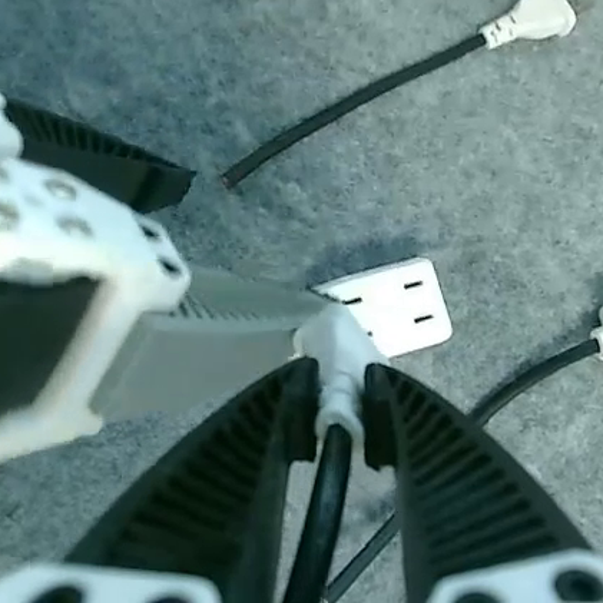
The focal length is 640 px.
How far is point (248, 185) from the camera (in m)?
0.239
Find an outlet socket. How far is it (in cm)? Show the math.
Location: (380, 305)
Endpoints: (373, 269), (399, 355)
Size in the image = sqrt((399 - 373)**2 + (355 - 269)**2) = 90 px
Physical size ~ 3.1 cm
Depth = focal length * physical size / size in the image = 640 * 3.1 / 90 = 22.0 cm
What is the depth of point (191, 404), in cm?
13.9
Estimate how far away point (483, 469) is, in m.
0.097
